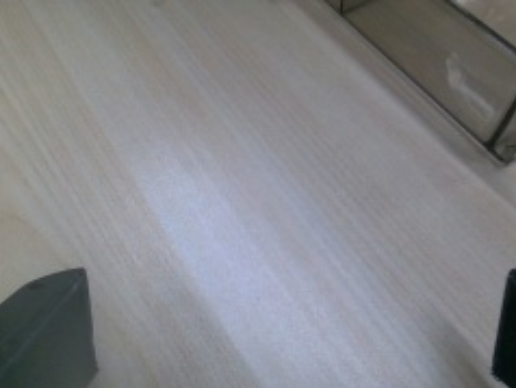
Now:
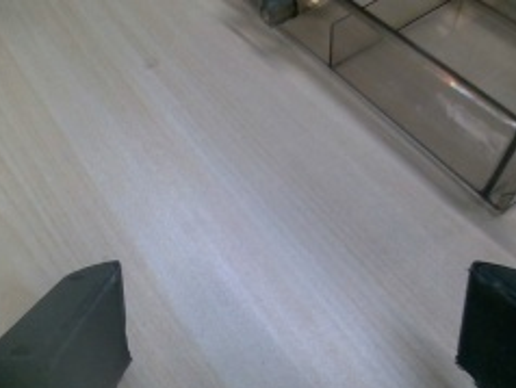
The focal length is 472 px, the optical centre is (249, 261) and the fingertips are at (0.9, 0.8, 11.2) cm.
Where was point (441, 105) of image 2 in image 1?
[449, 50]
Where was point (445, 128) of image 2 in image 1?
[453, 76]
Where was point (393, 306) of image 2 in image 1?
[390, 250]
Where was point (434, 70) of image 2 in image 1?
[446, 10]
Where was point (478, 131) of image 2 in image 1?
[486, 78]
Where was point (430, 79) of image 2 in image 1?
[440, 20]
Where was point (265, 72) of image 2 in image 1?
[274, 16]
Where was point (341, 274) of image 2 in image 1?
[340, 216]
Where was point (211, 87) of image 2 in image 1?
[218, 27]
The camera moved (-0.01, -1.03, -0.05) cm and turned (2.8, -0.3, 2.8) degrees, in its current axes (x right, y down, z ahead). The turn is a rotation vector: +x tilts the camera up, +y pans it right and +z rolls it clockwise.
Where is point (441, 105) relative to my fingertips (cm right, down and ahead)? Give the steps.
Same point in image 1: (449, 50)
Lens distortion: small
Corrected for the turn = (449, 50) rotated by (-2.8, 0.3, -2.8) degrees = (438, 67)
Disparity in y = 67 - 105 = -38 px
Pixels from centre = 67 - 261 = -194 px
Depth = (focal length × move down - pixels from centre × move ahead) / disparity = (472 × (-1.03) - (-194) × (-0.05)) / (-38) = (-486.16 - 9.7) / (-38) = -495.86 / (-38) = 13.0 cm
Right of the camera = (x - centre x) × depth / focal length = (441 - 249) × 13.0 / 472 = 5.3 cm
Down from the camera = (y - centre y) × depth / focal length = (105 - 261) × 13.0 / 472 = -4.3 cm
Offset = (right, down, depth) - fingertips = (5.3, -4.3, 13.0) - (0.9, 0.8, 11.2) = (4.4, -5.1, 1.8) cm
Between the fingers? no
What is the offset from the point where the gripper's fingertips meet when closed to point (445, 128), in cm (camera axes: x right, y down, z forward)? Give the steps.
Same point in image 1: (453, 76)
Lens distortion: small
Corrected for the turn = (453, 76) rotated by (-2.8, 0.3, -2.8) degrees = (444, 92)
Disparity in y = 92 - 128 = -36 px
Pixels from centre = 92 - 261 = -169 px
Depth = (focal length × move down - pixels from centre × move ahead) / disparity = (472 × (-1.03) - (-169) × (-0.05)) / (-36) = (-486.16 - 8.45) / (-36) = -494.61 / (-36) = 13.7 cm
Right of the camera = (x - centre x) × depth / focal length = (445 - 249) × 13.7 / 472 = 5.7 cm
Down from the camera = (y - centre y) × depth / focal length = (128 - 261) × 13.7 / 472 = -3.9 cm
Offset = (right, down, depth) - fingertips = (5.7, -3.9, 13.7) - (0.9, 0.8, 11.2) = (4.8, -4.7, 2.5) cm
Between the fingers? no
